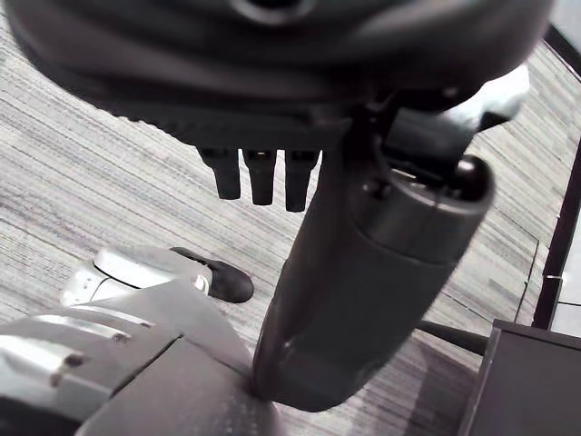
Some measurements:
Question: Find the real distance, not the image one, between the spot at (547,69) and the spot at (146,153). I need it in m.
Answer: ~1.434m

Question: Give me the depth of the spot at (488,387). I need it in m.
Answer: ~0.455m

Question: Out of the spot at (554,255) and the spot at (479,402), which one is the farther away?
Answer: The spot at (554,255)

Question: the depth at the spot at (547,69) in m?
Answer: ~1.005m

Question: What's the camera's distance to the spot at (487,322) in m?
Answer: ~0.800m

